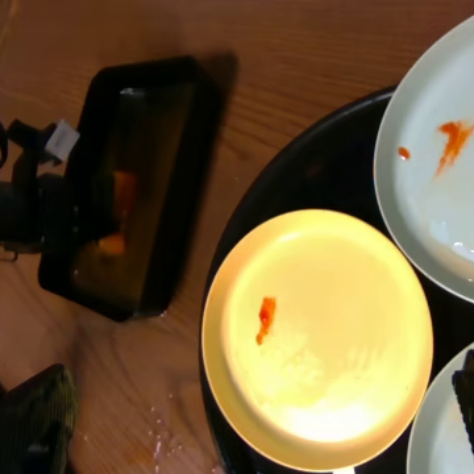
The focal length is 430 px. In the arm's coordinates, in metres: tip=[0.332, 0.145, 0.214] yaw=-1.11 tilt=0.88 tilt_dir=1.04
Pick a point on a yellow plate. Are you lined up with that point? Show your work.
Yellow plate: at (319, 389)
Where the gripper would land, going straight down: (446, 369)
Offset right in the image ~ -0.089 m
Offset up in the image ~ -0.016 m
Image right, in the arm's axes = (cos(yaw), sin(yaw)) = (cos(-1.11), sin(-1.11)) = (0.445, -0.896)
Image up, in the arm's axes = (-sin(yaw), cos(yaw)) = (0.896, 0.445)
Move = offset right * image right + offset up * image up = -0.089 * (0.445, -0.896) + (-0.016) * (0.896, 0.445) = (-0.054, 0.073) m
Goal = tip + move = (0.332, 0.145) + (-0.054, 0.073) = (0.278, 0.218) m
Length of the move = sqrt((-0.054)**2 + 0.073**2) = 0.091 m
Lined up (within 0.02 m)? 0.091 >= 0.02, so no
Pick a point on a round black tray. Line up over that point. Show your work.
Round black tray: at (319, 173)
Where the gripper would land, going straight down: (446, 369)
Offset right in the image ~ -0.080 m
Offset up in the image ~ 0.151 m
Image right, in the arm's axes = (cos(yaw), sin(yaw)) = (cos(-1.11), sin(-1.11)) = (0.445, -0.896)
Image up, in the arm's axes = (-sin(yaw), cos(yaw)) = (0.896, 0.445)
Move = offset right * image right + offset up * image up = -0.080 * (0.445, -0.896) + 0.151 * (0.896, 0.445) = (0.100, 0.139) m
Goal = tip + move = (0.332, 0.145) + (0.100, 0.139) = (0.432, 0.284) m
Length of the move = sqrt(0.100**2 + 0.139**2) = 0.171 m
Lined up before moving (within 0.02 m)? 0.171 >= 0.02, so no
